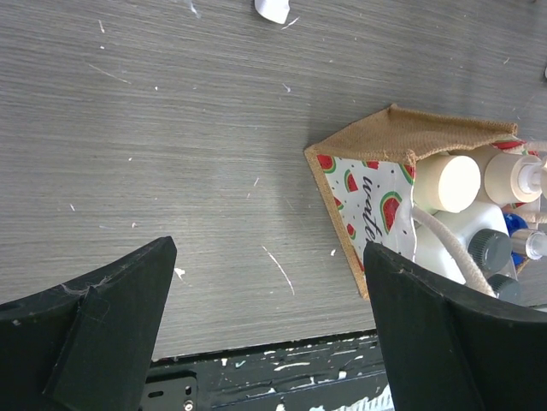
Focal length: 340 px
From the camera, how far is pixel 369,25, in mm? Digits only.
392
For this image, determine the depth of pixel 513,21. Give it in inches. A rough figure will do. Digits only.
19
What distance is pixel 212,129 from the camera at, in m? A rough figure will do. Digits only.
0.35
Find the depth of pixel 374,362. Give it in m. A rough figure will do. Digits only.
0.48
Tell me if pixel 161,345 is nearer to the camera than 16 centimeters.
nope
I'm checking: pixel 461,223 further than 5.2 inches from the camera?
yep
